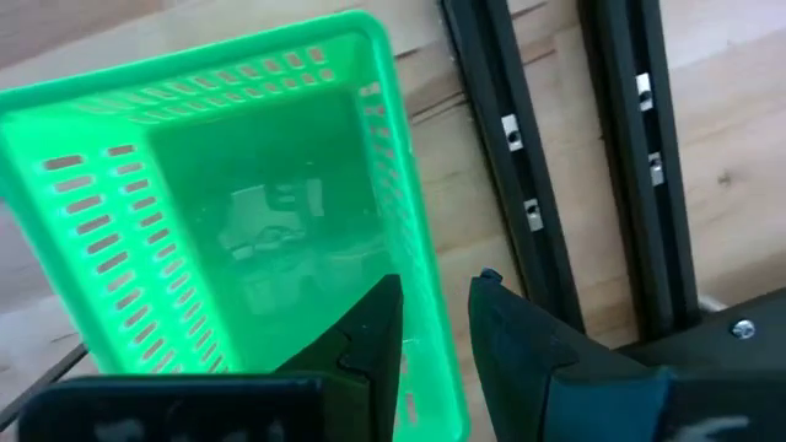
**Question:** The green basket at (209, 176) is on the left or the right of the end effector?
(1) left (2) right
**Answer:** 1

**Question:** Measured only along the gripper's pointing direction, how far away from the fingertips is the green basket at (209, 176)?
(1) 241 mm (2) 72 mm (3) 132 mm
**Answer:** 2

